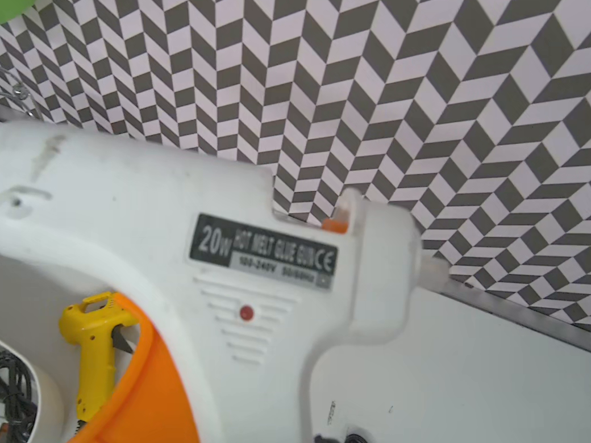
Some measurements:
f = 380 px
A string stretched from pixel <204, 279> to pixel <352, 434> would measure 37 cm.
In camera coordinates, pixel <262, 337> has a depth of 7 cm.
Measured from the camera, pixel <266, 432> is 7 cm away.
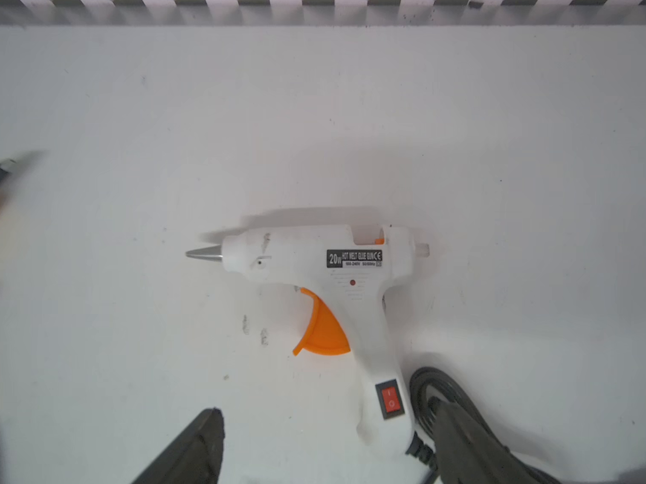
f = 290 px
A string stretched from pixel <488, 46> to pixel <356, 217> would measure 15 cm.
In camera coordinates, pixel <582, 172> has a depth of 20 cm.
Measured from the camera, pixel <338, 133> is 20 cm away.
